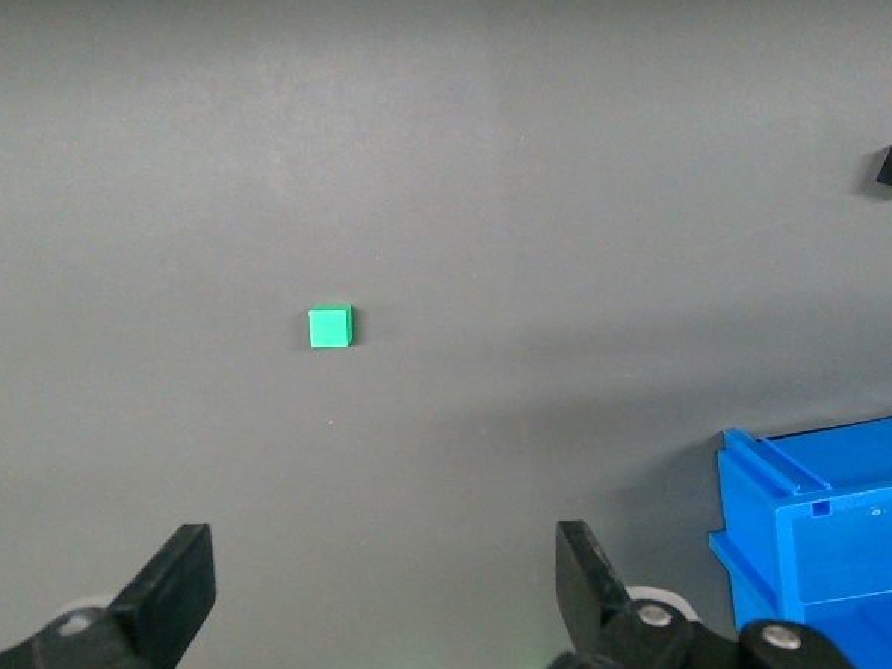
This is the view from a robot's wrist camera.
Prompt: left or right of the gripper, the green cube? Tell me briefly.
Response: left

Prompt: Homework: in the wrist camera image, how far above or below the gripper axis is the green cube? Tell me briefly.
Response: Around 1.7 in up, I think.

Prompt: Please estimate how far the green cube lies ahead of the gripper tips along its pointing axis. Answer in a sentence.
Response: That'd be 15.9 in.

